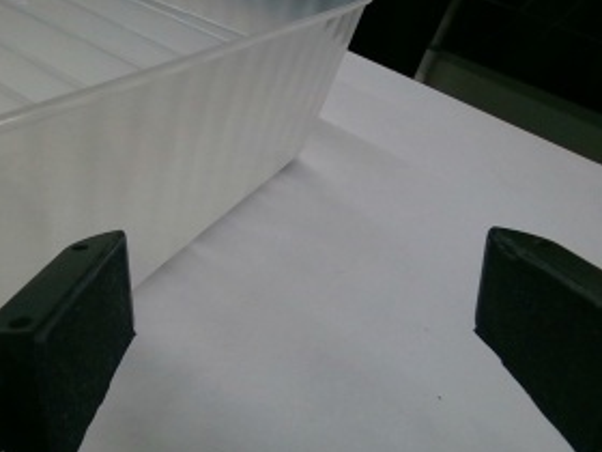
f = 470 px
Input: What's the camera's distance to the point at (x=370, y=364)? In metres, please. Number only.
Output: 0.179
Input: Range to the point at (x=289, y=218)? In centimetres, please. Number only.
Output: 23.1
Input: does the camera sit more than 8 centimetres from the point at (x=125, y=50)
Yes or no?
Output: Yes.
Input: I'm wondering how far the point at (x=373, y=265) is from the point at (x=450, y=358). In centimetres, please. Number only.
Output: 5.3
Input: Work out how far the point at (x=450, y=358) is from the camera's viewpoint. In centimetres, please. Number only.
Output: 19.3
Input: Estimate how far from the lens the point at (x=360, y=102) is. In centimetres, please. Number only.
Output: 36.6
